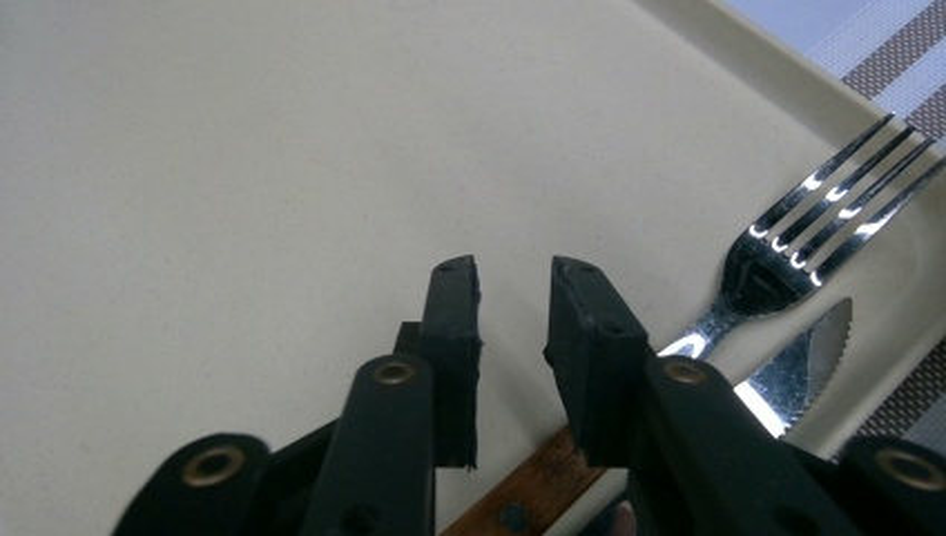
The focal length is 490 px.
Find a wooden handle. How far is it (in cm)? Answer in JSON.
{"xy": [523, 505], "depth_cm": 11.2}
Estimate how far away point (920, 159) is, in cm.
13.3
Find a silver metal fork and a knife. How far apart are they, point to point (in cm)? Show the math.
Silver metal fork: pixel (773, 278), depth ≈ 13.2 cm
Knife: pixel (784, 387), depth ≈ 12.0 cm
Difference in the image plane ≈ 2.7 cm
Depth difference = 13.2 − 12.0 = 1.2 cm
Distance = √(difference in the image plane² + depth difference²) = √(2.7² + 1.2²) = 3.0 cm
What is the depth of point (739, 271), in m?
0.13
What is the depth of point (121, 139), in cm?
16.9
